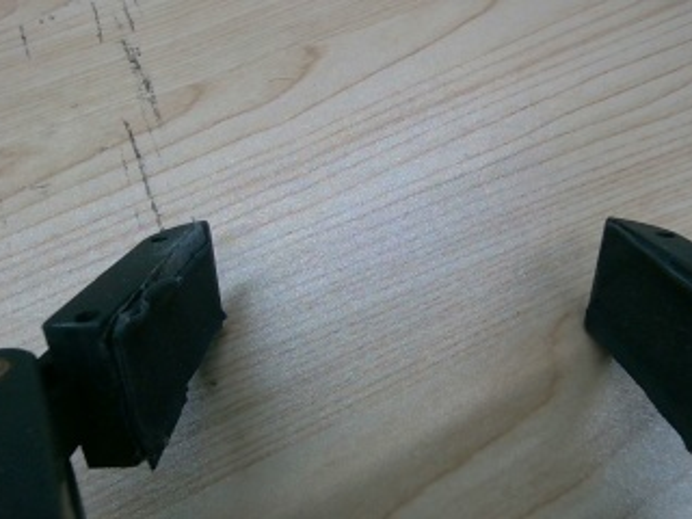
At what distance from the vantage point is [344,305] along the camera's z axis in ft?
0.341

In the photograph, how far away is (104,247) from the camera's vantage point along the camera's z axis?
0.367ft

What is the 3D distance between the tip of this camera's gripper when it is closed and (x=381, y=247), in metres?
0.004

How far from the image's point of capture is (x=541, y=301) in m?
0.102

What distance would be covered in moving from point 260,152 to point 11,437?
0.085 meters

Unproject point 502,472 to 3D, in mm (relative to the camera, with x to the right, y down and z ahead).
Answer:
(30, 41, 88)

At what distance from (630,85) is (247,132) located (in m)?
0.107

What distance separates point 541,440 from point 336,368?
0.142ft

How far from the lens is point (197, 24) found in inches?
5.60

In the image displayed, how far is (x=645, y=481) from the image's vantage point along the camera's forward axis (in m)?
0.086

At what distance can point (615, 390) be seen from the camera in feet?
0.307

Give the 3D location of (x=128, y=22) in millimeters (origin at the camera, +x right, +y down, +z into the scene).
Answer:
(-65, -71, 143)

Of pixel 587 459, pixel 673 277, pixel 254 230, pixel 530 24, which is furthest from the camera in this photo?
pixel 530 24

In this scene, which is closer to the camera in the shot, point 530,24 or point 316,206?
point 316,206

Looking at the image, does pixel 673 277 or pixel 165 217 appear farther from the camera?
pixel 165 217

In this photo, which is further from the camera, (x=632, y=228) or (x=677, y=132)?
(x=677, y=132)

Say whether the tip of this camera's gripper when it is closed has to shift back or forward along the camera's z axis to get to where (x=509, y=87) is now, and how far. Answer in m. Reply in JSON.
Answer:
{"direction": "forward", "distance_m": 0.021}

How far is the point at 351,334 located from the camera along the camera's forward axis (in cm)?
10.1

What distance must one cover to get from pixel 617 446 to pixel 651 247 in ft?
0.140

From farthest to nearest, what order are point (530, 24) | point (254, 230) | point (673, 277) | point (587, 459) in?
point (530, 24) > point (254, 230) > point (587, 459) > point (673, 277)

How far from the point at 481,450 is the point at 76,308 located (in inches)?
2.92

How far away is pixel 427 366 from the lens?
97mm

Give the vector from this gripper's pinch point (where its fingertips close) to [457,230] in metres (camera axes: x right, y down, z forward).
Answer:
(0.015, -0.002, 0.003)

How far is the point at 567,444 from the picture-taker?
9.0 centimetres

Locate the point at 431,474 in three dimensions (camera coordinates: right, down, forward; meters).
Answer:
(0.016, 0.041, 0.089)

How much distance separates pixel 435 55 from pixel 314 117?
1.63 inches

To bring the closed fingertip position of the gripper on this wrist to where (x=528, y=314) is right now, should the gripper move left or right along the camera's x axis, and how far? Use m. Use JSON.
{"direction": "right", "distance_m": 0.029}
